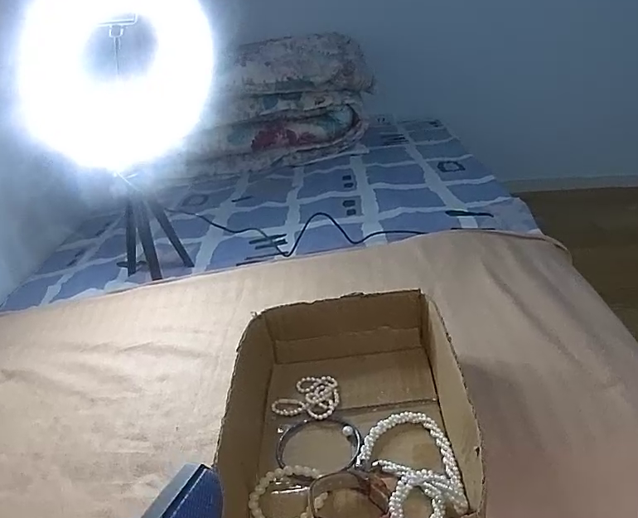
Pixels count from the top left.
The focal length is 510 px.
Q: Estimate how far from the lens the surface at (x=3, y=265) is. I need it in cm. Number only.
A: 91.6
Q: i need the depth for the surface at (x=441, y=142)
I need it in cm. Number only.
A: 134.2
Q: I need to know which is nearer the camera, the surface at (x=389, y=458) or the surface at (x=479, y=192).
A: surface at (x=389, y=458)
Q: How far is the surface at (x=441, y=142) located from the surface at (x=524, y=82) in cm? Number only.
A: 59.0
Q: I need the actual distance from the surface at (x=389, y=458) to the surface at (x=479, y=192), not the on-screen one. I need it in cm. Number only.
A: 68.3
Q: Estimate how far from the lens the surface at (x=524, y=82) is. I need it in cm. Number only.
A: 165.0
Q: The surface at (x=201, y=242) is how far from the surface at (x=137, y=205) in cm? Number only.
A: 18.9
